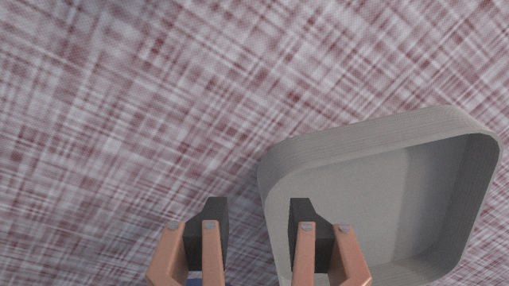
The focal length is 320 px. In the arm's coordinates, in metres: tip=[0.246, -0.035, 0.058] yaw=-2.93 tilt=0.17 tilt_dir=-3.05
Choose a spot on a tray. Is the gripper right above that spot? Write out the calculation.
Tray: at (387, 191)
Going straight down, the gripper lands at: (247, 163)
Offset right in the picture: about 0.094 m
Offset up in the picture: about -0.033 m
Picture right, in the arm's axes = (cos(yaw), sin(yaw)) = (cos(-2.93), sin(-2.93)) = (-0.978, -0.210)
Picture up, in the arm's axes = (-sin(yaw), cos(yaw)) = (0.210, -0.978)
Move = offset right * picture right + offset up * picture up = 0.094 * (-0.978, -0.210) + (-0.033) * (0.210, -0.978) = (-0.099, 0.013) m
Goal = tip + move = (0.246, -0.035) + (-0.099, 0.013) = (0.147, -0.022) m
Length of the move = sqrt((-0.099)^2 + 0.013^2) = 0.100 m
Lined up (within 0.02 m)? 0.100 >= 0.02, so no
